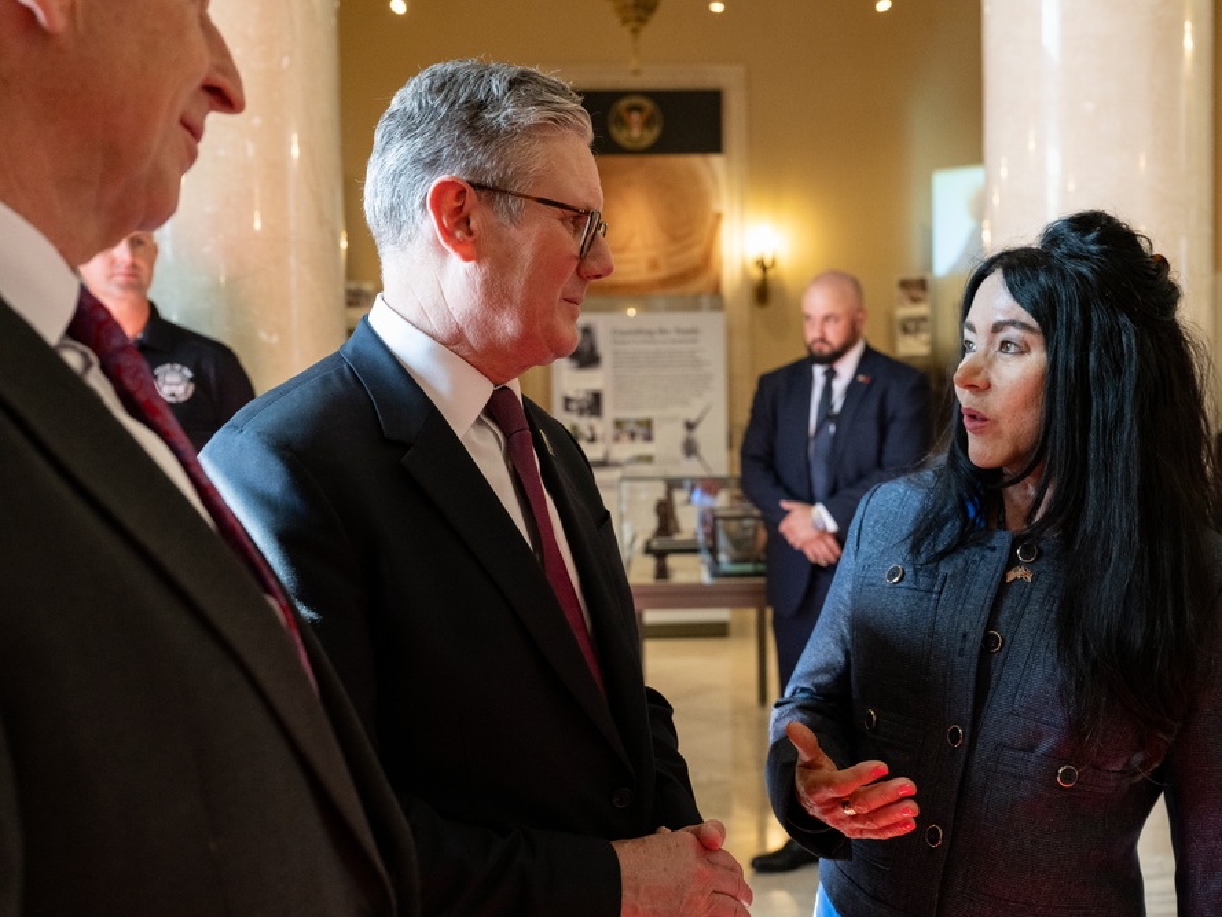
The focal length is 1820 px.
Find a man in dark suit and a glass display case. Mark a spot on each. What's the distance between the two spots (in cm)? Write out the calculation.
Man in dark suit: at (822, 465), depth ≈ 475.9 cm
Glass display case: at (689, 524), depth ≈ 472.3 cm
Difference across the image ≈ 38.0 cm
Depth difference = 475.9 - 472.3 = 3.6 cm
Total distance = sqrt(difference across the image^2 + depth difference^2) = sqrt(38.0^2 + 3.6^2) = 38.2 cm
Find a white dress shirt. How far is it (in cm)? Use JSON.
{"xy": [466, 415], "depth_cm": 193.0}
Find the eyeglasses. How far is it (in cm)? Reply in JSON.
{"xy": [587, 226], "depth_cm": 200.7}
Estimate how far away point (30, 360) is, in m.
1.22
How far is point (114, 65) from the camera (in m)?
1.31
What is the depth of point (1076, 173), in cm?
343.7
